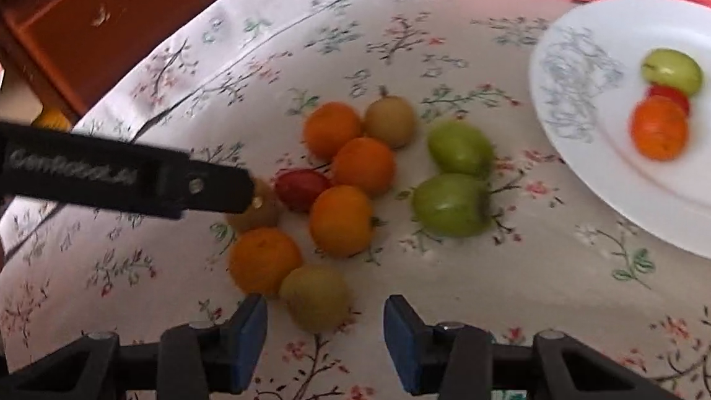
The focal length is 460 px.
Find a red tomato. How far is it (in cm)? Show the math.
Position in the image: (298, 186)
Edge pixels: (283, 203), (314, 170)
Apparent size = sqrt((314 - 283)^2 + (203 - 170)^2) = 45 px
Physical size: about 2.2 cm
Distance from the camera = focal length * physical size / apparent size = 460 * 2.2 / 45 = 22.5 cm
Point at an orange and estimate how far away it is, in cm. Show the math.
Position in the image: (264, 256)
Edge pixels: (240, 288), (284, 233)
Apparent size = sqrt((284 - 240)^2 + (288 - 233)^2) = 70 px
Physical size: about 3.2 cm
Distance from the camera = focal length * physical size / apparent size = 460 * 3.2 / 70 = 21.0 cm
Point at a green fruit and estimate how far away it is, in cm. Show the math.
Position in the image: (449, 203)
Edge pixels: (412, 205), (490, 205)
Apparent size = 490 - 412 = 78 px
Physical size: about 3.4 cm
Distance from the camera = focal length * physical size / apparent size = 460 * 3.4 / 78 = 20.1 cm
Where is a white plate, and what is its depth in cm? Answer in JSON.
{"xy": [704, 203], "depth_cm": 15.7}
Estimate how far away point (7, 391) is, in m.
0.059
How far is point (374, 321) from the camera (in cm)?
18.8
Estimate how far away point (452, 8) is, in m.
0.305
